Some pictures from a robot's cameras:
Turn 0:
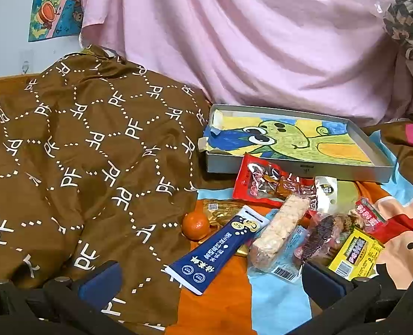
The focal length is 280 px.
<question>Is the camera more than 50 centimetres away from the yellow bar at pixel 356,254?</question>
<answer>Nope.</answer>
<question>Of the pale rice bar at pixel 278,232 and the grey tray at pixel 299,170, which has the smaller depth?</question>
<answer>The pale rice bar.</answer>
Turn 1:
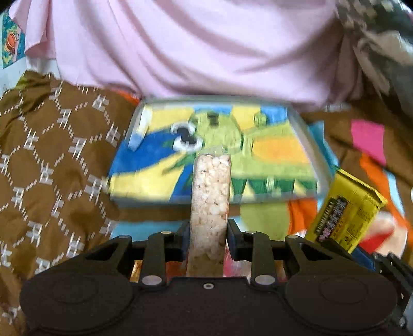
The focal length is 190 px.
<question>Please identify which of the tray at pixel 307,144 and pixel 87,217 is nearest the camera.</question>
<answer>Pixel 87,217.</answer>
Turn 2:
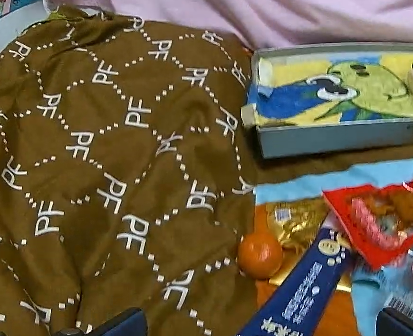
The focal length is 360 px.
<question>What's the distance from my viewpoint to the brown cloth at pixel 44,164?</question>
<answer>32.1 centimetres.</answer>
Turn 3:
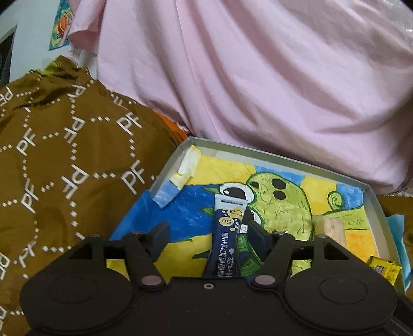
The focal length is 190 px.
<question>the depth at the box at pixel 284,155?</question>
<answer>30.7 centimetres.</answer>
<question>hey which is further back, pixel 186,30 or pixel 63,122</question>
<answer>Pixel 186,30.</answer>
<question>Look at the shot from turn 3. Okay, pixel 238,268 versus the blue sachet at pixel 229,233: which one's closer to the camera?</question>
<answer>Pixel 238,268.</answer>
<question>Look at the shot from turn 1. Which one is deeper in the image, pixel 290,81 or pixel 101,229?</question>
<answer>Pixel 290,81.</answer>
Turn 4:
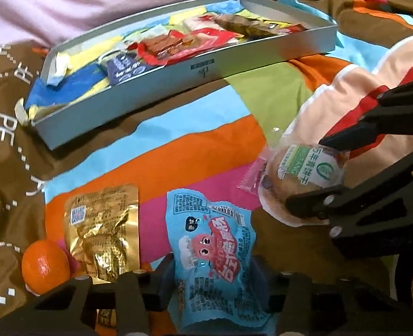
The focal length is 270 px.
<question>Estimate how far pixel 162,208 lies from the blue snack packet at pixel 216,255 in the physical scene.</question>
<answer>6.0 centimetres.</answer>
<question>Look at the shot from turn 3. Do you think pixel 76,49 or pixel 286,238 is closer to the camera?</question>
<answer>Pixel 286,238.</answer>
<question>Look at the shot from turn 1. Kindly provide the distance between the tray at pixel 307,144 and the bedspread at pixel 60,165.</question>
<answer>44.7 centimetres.</answer>
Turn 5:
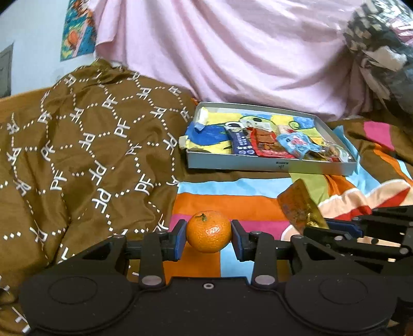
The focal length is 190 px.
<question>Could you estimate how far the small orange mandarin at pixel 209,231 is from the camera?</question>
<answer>13.1 centimetres.</answer>
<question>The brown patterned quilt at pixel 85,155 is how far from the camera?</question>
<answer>26.2 centimetres.</answer>
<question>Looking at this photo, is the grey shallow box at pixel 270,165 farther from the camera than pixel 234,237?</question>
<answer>Yep.</answer>
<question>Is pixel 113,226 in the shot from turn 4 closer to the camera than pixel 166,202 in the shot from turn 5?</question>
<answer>Yep.</answer>
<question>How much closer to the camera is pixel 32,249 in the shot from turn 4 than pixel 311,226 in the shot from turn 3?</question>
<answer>9.6 centimetres.</answer>
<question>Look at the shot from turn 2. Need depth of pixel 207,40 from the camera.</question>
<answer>43.4 centimetres.</answer>
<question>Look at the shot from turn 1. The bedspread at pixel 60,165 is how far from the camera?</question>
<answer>23.0 centimetres.</answer>
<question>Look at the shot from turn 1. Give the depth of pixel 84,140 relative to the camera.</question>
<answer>24.5 centimetres.</answer>
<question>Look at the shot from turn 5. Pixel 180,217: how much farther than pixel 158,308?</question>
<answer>22.3 centimetres.</answer>
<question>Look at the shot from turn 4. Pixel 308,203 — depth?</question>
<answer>15.5 centimetres.</answer>
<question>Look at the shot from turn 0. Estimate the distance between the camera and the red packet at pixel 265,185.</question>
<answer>41.4 centimetres.</answer>
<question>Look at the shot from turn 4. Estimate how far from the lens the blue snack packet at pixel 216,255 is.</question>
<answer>13.4 centimetres.</answer>
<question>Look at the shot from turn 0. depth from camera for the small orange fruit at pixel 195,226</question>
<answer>34.0 centimetres.</answer>
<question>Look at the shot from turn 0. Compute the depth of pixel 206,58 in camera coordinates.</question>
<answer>63.4 centimetres.</answer>
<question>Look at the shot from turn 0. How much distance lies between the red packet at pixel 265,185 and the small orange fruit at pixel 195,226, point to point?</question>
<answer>13.5 centimetres.</answer>
